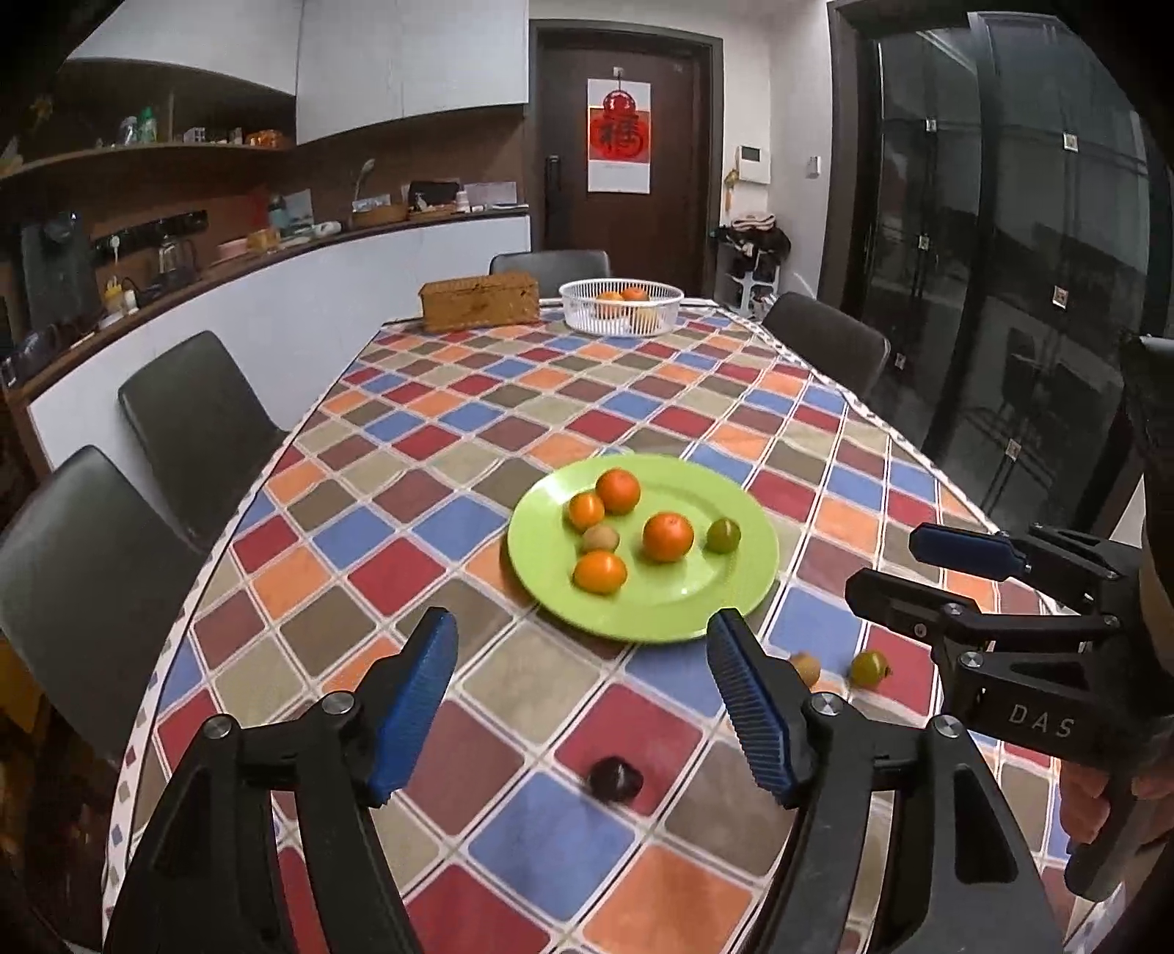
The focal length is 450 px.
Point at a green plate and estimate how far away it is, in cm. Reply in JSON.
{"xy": [666, 601], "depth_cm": 32.3}
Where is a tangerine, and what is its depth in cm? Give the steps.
Pixel: (666, 531)
Edges: (668, 511), (668, 562)
Span in the image = 562 − 511 = 51 px
Real span ≈ 3.9 cm
Distance = focal length × real span / span in the image = 450 × 3.9 / 51 = 34.4 cm
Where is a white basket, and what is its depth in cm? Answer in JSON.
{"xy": [593, 316], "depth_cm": 83.3}
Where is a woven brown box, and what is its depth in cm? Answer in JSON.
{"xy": [486, 299], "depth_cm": 87.4}
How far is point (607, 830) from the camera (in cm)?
19.6
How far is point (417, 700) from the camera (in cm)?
8.8
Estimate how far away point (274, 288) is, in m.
1.14
